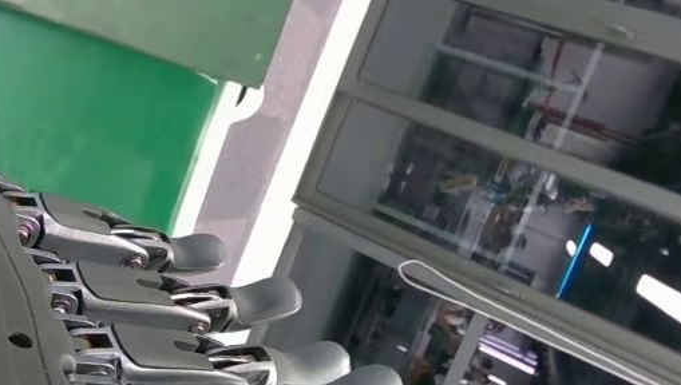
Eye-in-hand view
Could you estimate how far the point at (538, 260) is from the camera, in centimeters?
270.2 centimeters.

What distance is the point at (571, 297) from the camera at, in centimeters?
265.6 centimeters.

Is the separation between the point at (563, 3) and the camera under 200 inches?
Yes.

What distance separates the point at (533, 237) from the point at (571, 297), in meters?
0.299 meters.

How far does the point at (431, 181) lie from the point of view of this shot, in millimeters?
2858 millimeters.

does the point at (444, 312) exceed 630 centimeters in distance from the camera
No.

